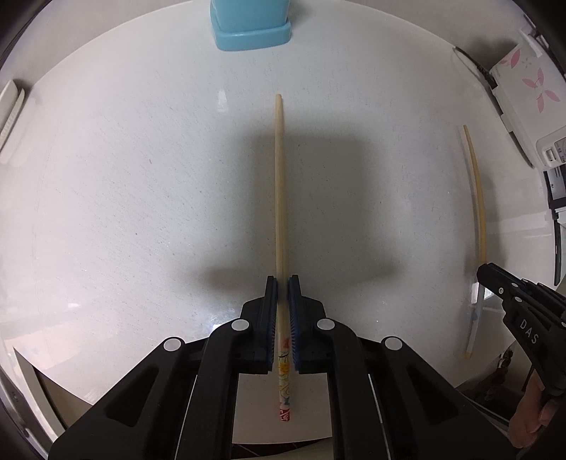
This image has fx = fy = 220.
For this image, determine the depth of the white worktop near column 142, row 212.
The white worktop near column 142, row 212 sits about 5.0 inches away.
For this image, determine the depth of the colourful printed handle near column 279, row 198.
The colourful printed handle near column 279, row 198 sits about 5.3 inches away.
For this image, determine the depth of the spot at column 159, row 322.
The spot at column 159, row 322 sits about 4.8 inches away.
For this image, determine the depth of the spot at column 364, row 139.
The spot at column 364, row 139 sits about 5.8 inches away.
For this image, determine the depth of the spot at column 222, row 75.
The spot at column 222, row 75 sits about 5.7 inches away.
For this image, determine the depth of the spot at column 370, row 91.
The spot at column 370, row 91 sits about 6.1 inches away.
